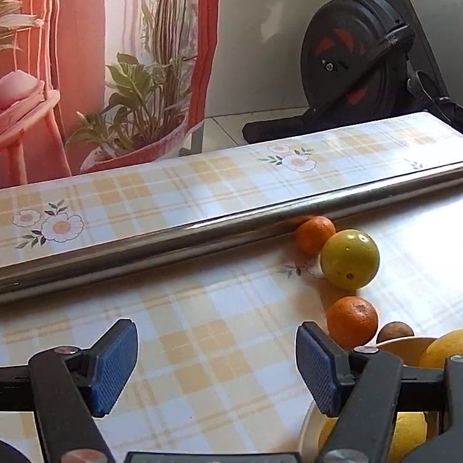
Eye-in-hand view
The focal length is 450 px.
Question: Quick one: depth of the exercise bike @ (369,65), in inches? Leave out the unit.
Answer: 45

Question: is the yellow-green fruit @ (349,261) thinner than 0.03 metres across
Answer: nope

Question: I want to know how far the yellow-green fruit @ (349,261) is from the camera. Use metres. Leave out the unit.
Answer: 0.33

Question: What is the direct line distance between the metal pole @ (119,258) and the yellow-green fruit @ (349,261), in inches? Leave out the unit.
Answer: 7

